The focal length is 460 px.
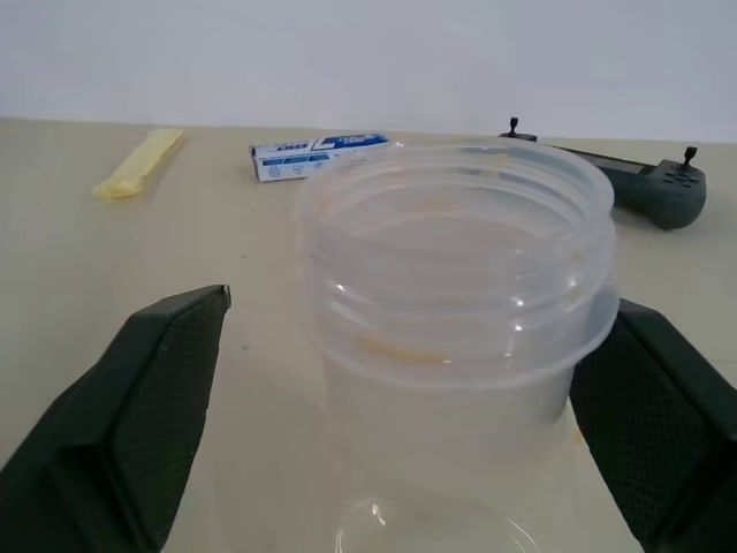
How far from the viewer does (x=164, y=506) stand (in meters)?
0.07

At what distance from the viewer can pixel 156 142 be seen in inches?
23.83

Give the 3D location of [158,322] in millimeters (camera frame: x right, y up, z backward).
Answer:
(-33, -7, -73)

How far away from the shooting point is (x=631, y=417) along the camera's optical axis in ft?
0.23

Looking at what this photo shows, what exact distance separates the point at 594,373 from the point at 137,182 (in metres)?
0.52

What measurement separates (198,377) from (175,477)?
17 mm

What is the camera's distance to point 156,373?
65 millimetres

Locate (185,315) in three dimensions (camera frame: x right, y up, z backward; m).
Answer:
(-0.030, -0.007, -0.077)

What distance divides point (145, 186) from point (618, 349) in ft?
1.76

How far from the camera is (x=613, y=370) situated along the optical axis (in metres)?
0.07

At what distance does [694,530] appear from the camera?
6.1 cm

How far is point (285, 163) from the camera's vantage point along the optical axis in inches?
20.43

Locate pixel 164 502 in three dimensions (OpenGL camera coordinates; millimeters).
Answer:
(-29, -33, -65)

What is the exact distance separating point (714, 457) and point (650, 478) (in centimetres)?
1.2

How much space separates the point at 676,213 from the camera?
0.40 meters

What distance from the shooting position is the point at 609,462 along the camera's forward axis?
0.07 m
